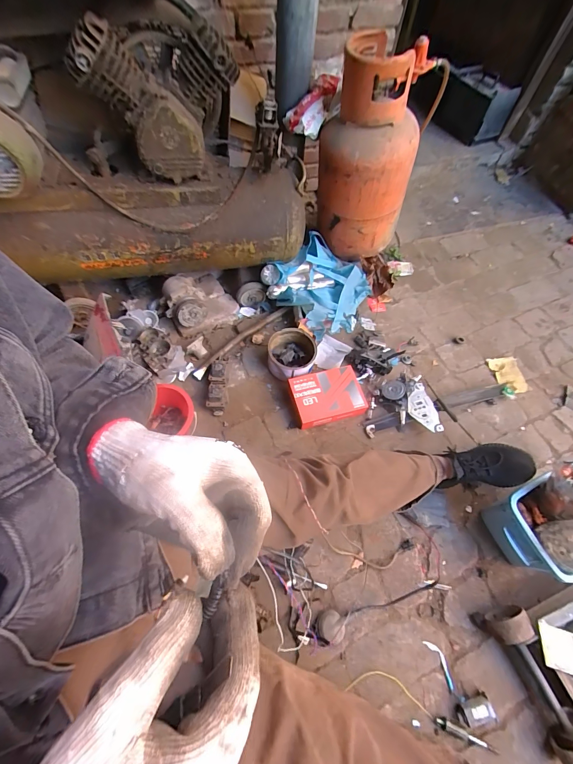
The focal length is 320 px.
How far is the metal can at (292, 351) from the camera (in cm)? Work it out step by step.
Opposite edges: (285, 328), (285, 381)
Physical span ≈ 17.0 cm
Span in the image = 381 - 328 = 53 px
Distance = focal length * physical span / span in the image = 320 * 17.0 / 53 = 102.6 cm
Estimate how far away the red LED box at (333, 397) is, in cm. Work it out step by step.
Opposite edges: (293, 405), (361, 387)
Physical span ≈ 21.7 cm
Span in the image = sqrt((361 - 293)^2 + (405 - 387)^2) = 70 px
Distance = focal length * physical span / span in the image = 320 * 21.7 / 70 = 99.2 cm
